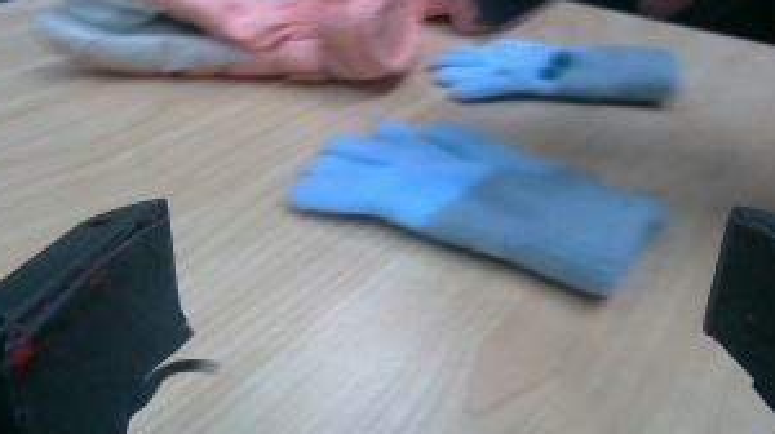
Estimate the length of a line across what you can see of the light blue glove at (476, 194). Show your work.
Real span ≈ 13.0 cm
Endpoints: (322, 150), (644, 243)
Span in the image = √((644 − 322)² + (243 − 150)²) = 335 px
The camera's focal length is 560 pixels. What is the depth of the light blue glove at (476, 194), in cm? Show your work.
Depth = focal length × real span / span in the image = 560 × 13.0 / 335 = 21.7 cm
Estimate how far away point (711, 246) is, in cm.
20.4
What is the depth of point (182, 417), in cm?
14.5
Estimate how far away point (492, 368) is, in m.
0.160
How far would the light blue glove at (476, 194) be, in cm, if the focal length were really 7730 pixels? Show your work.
Depth = focal length × real span / span in the image = 7730 × 13.0 / 335 = 300.0 cm
